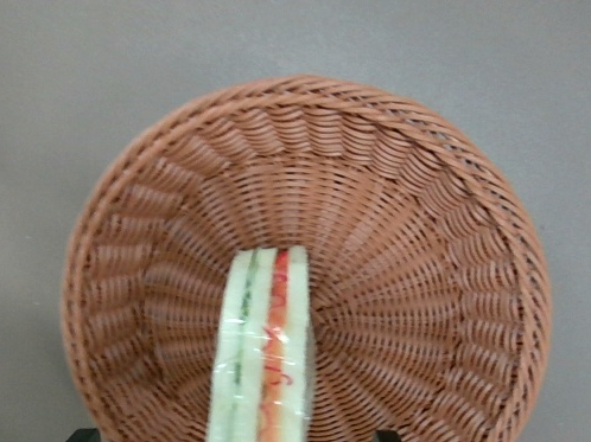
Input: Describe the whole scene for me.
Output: A round, brown woven basket sits on a plain grey surface, seen from above. Inside it is a plastic-wrapped item that looks like a sandwich, with pale layers, green and red fillings and some red writing on the wrap. Dark tips, probably the gripper's, just show at the bottom edge.
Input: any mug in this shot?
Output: No, no mug.
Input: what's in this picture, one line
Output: A wrapped, layered item resembling a sandwich lying in a round brown wicker basket on a grey surface.
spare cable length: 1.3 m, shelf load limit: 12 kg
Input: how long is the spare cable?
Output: 1.3 m
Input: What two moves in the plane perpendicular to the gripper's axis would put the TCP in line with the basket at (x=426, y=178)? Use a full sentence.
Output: The sideways and vertical offset from the gripper's axis to the basket at (x=426, y=178) is 10.2 cm to the right and 9.9 cm up.
